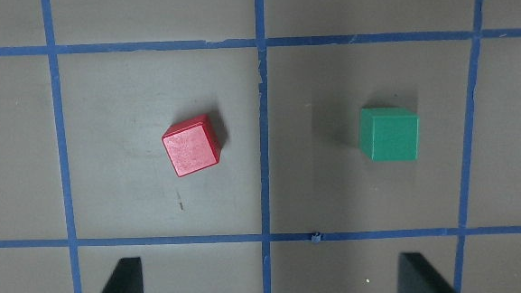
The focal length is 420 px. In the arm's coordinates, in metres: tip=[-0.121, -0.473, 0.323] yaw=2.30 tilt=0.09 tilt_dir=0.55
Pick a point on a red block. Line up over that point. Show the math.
Red block: at (190, 143)
Where the gripper would land: (249, 107)
Offset right in the image ≈ -0.064 m
Offset up in the image ≈ -0.030 m
Image right, in the arm's axes = (cos(yaw), sin(yaw)) = (cos(2.30), sin(2.30)) = (-0.666, 0.746)
Image up, in the arm's axes = (-sin(yaw), cos(yaw)) = (-0.746, -0.666)
Move = offset right × image right + offset up × image up = -0.064 × (-0.666, 0.746) + (-0.030) × (-0.746, -0.666) = (0.065, -0.028) m
Target = tip + move = (-0.121, -0.473) + (0.065, -0.028) = (-0.056, -0.501) m
Length of the move = √(0.065² + (-0.028)²) = 0.071 m
Lined up to begin with (within 0.02 m)? 0.071 ≥ 0.02, so no
